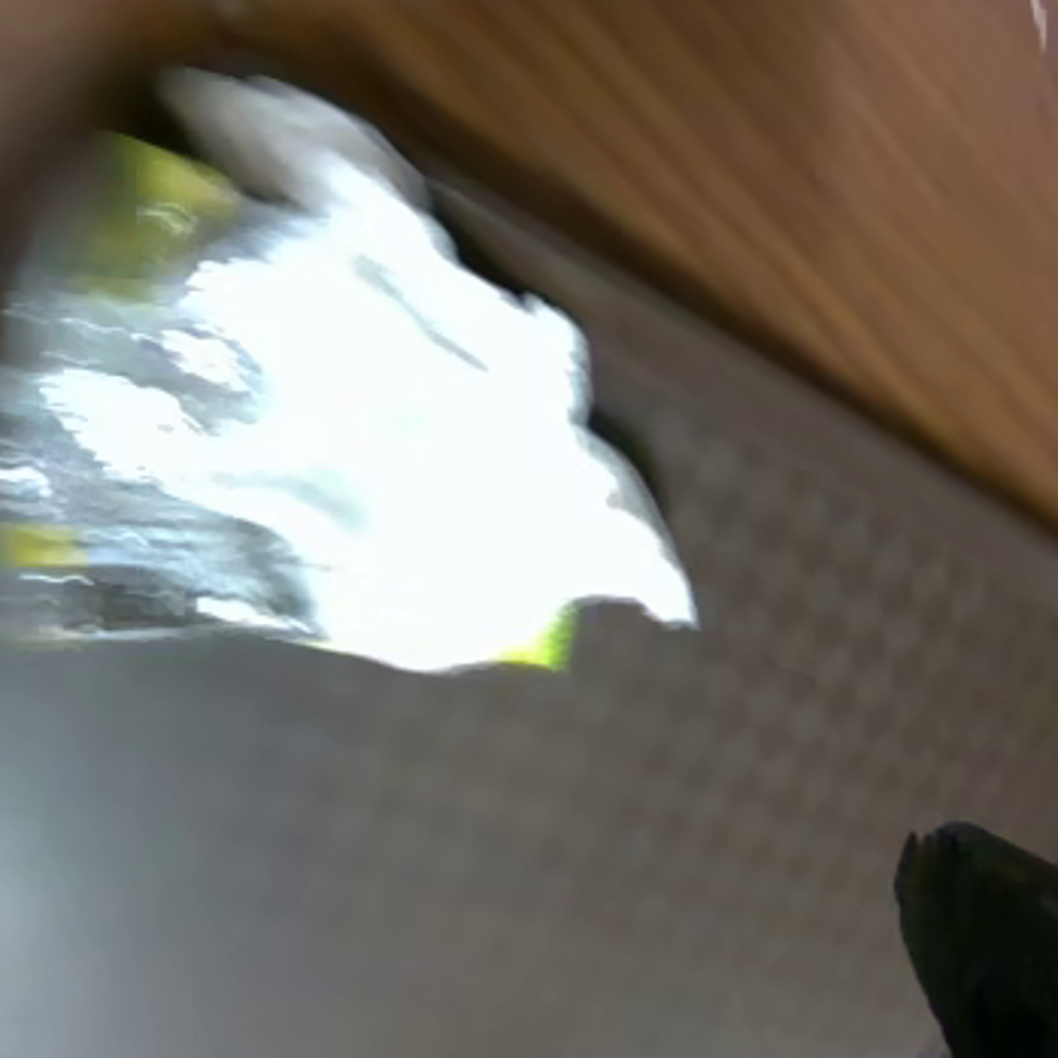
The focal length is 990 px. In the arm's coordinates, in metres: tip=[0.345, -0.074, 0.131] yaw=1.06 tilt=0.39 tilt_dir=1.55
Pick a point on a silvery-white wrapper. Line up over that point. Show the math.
Silvery-white wrapper: pixel (289, 435)
Spot straight below the gripper: (244, 560)
Offset right in the image ≈ 0.009 m
Offset up in the image ≈ 0.025 m
Image right, in the arm's axes = (cos(yaw), sin(yaw)) = (cos(1.06), sin(1.06)) = (0.489, 0.872)
Image up, in the arm's axes = (-sin(yaw), cos(yaw)) = (-0.872, 0.489)
Move = offset right × image right + offset up × image up = 0.009 × (0.489, 0.872) + 0.025 × (-0.872, 0.489) = (-0.017, 0.020) m
New position = tip + move = (0.345, -0.074) + (-0.017, 0.020) = (0.328, -0.054) m
Distance to move = √((-0.017)² + 0.020²) = 0.026 m
Lined up before moving (within 0.02 m)? 0.026 ≥ 0.02, so no
